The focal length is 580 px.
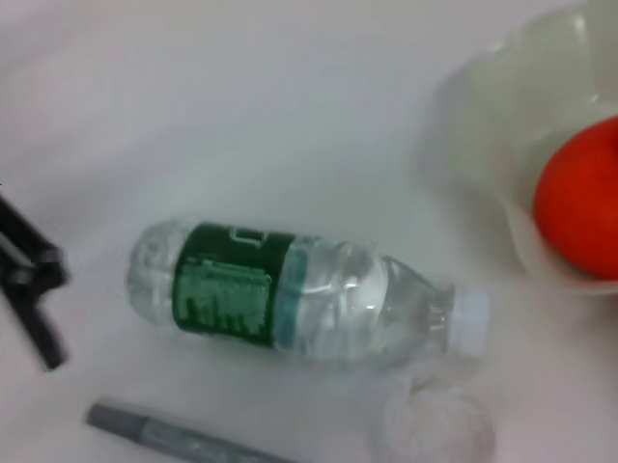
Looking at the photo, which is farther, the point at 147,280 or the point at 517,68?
the point at 517,68

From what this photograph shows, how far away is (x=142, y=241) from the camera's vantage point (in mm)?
299

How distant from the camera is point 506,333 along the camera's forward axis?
0.298 metres

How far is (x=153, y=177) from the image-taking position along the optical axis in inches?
15.56

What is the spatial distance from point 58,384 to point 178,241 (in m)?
0.109

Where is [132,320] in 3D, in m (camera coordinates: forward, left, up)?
(0.334, 0.104, -0.050)

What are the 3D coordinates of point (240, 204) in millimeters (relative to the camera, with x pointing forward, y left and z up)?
(371, 47, 18)

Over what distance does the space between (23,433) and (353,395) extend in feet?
0.566

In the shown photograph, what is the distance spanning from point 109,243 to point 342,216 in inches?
5.78

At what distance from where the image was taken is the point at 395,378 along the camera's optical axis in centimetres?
29.3

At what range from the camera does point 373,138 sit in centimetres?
38.4

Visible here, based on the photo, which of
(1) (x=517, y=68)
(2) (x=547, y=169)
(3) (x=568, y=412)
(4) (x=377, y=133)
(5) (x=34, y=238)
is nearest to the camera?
(5) (x=34, y=238)

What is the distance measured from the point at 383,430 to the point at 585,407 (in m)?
0.093

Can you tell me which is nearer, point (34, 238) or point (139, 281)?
point (34, 238)

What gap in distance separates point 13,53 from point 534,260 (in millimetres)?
456

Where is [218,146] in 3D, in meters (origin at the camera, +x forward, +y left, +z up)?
(0.402, 0.067, 0.060)

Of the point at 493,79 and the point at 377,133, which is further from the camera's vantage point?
the point at 377,133

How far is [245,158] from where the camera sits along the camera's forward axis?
1.284 ft

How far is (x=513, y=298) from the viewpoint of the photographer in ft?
1.008

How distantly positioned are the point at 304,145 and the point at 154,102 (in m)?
0.127

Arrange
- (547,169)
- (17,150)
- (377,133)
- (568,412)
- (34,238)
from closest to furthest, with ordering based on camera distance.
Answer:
(34,238), (568,412), (547,169), (377,133), (17,150)

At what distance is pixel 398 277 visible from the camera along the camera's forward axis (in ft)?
0.896

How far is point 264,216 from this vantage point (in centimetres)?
36.2
